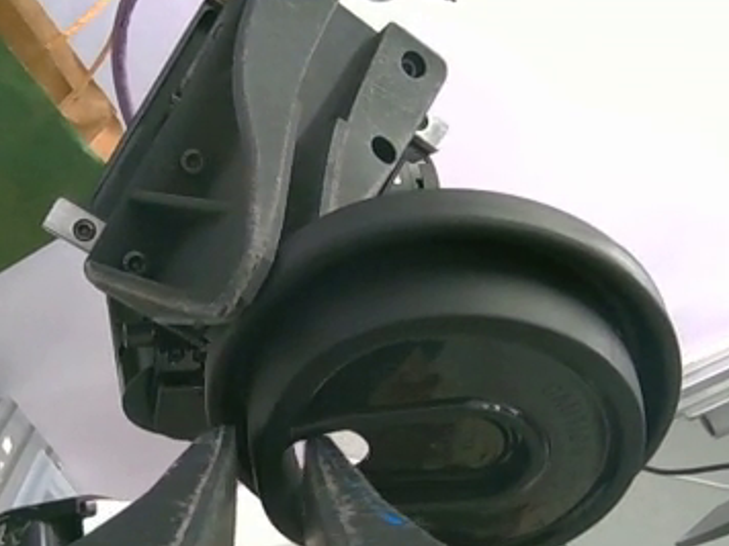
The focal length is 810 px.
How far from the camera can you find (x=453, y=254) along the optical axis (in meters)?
0.135

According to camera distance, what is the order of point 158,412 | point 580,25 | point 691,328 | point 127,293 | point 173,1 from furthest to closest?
point 691,328 > point 580,25 > point 173,1 > point 158,412 > point 127,293

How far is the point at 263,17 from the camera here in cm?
20.0

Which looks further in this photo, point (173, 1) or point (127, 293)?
point (173, 1)

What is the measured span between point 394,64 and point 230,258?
9.6 cm

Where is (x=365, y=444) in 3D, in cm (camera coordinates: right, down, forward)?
(0.0, 3.2, 14.7)

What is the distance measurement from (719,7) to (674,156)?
122 millimetres

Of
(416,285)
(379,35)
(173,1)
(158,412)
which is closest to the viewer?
(416,285)

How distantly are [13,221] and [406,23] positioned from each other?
1.047 feet

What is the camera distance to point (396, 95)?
0.218m

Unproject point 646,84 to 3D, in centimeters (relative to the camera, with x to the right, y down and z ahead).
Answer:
(23.4, -15.6, 72.0)

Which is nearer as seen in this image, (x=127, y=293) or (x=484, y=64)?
(x=127, y=293)

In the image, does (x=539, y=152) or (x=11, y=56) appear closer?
(x=11, y=56)

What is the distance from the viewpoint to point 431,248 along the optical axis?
0.136 metres

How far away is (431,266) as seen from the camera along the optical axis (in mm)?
134

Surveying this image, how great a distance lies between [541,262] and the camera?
13.8cm

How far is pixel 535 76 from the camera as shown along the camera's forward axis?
2.312 ft

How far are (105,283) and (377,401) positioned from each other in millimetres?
78

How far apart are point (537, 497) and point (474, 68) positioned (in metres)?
0.582

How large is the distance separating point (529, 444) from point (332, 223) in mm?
54

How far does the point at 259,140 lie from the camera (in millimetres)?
169

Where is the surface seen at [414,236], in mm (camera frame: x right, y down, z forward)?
(8, -6, 134)

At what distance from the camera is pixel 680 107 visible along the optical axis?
730 mm
